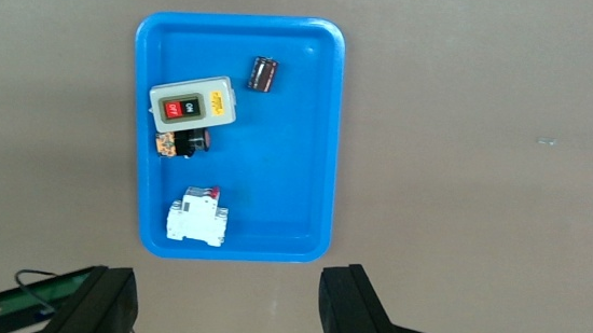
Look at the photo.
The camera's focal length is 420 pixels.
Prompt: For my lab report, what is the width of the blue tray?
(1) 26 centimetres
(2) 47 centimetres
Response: (1) 26 centimetres

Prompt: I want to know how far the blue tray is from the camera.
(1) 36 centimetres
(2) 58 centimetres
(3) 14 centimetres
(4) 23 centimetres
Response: (2) 58 centimetres

